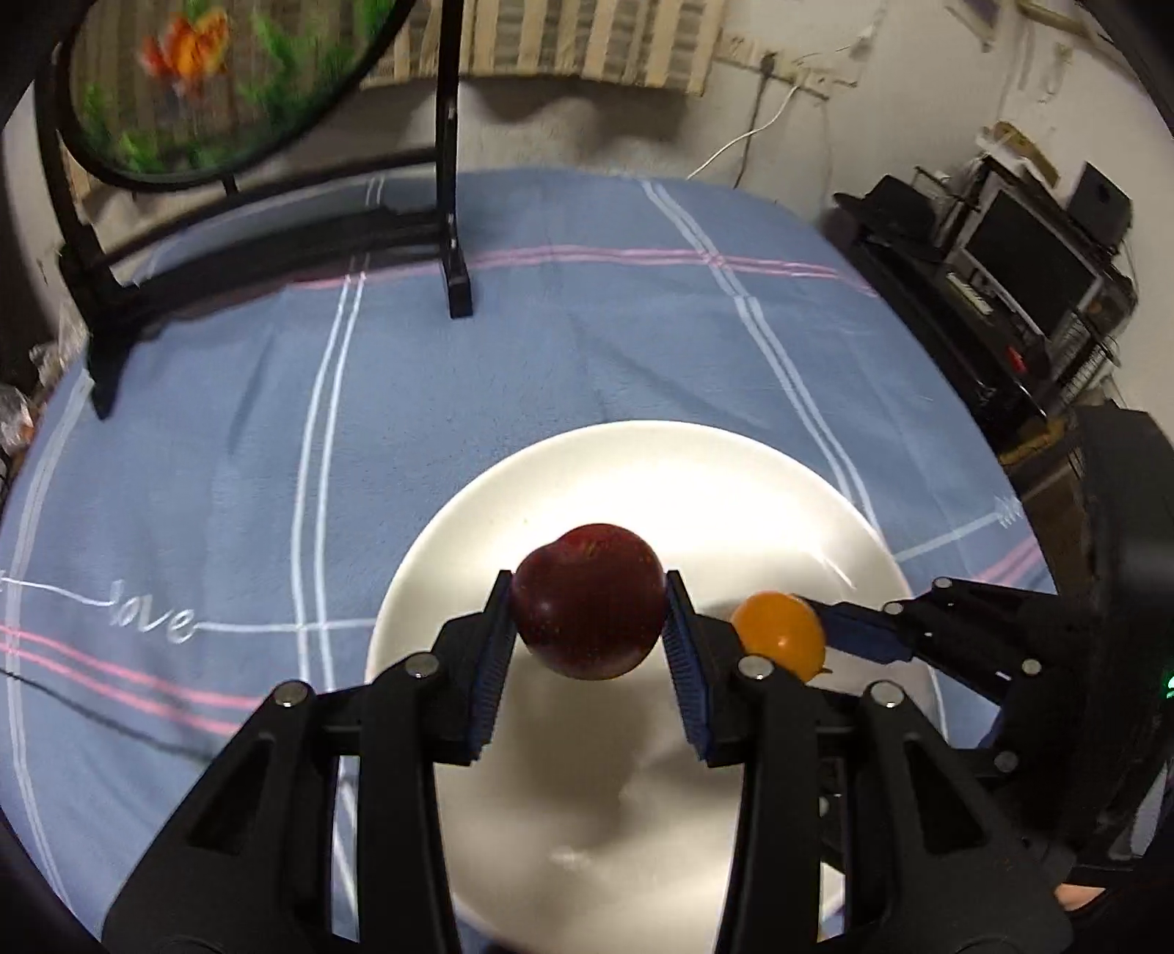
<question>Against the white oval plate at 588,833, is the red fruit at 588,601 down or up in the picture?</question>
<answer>Up</answer>
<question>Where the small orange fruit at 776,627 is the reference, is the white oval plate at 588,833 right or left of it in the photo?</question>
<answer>Left</answer>
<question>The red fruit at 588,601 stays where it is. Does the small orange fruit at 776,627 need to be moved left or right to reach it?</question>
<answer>Left</answer>
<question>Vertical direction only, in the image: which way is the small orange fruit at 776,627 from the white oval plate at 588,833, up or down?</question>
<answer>Up</answer>
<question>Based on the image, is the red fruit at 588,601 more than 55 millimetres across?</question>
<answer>No</answer>
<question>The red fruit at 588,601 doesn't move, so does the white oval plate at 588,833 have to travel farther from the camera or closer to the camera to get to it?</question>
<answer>Closer</answer>
